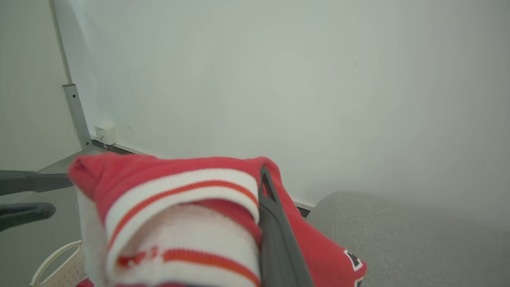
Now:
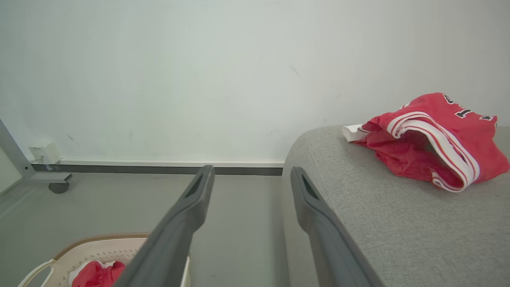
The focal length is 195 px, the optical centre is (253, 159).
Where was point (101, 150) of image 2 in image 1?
[150, 144]
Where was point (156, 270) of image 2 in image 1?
on the gripper
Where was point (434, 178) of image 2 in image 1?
out of view
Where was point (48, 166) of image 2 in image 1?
[104, 145]
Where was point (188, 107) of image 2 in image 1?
[233, 129]
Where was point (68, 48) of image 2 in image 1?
[147, 54]
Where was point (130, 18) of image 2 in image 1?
[204, 42]
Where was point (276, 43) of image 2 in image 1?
[333, 91]
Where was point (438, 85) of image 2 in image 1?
[507, 175]
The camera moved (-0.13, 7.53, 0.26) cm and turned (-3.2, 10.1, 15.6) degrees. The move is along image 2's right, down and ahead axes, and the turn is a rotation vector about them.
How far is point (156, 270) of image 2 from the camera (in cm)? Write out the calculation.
Same point in image 1: it moves with the camera, so can't triangulate
Depth: about 5.6 cm
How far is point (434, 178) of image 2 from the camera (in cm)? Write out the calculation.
Same point in image 1: out of view, so can't triangulate
Depth: about 23.7 cm
